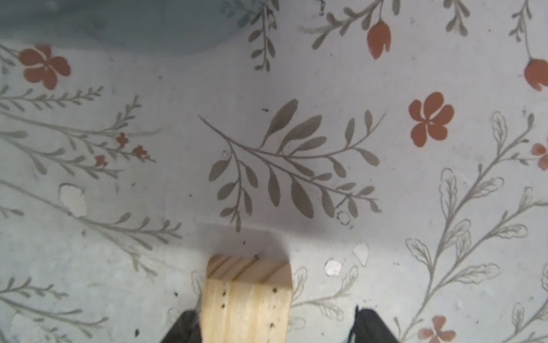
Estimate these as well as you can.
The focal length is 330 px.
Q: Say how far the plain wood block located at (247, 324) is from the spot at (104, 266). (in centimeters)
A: 6 centimeters
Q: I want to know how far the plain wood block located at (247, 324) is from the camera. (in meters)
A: 0.11 meters
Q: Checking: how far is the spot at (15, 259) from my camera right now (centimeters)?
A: 12 centimeters
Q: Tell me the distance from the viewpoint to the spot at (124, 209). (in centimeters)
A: 12 centimeters
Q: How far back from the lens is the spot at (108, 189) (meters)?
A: 0.11 meters
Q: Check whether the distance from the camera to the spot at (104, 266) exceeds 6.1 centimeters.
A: yes
